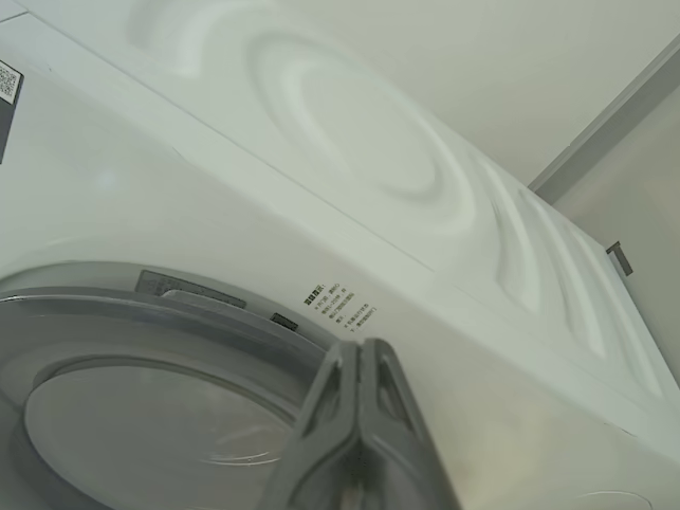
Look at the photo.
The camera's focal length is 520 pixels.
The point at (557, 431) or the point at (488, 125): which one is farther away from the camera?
point at (488, 125)
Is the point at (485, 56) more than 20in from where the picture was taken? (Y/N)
Y
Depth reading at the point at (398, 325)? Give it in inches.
14.8
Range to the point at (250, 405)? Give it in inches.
17.9
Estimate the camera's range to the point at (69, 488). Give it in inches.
22.1
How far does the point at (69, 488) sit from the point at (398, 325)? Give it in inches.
17.0
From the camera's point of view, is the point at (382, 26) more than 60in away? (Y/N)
N
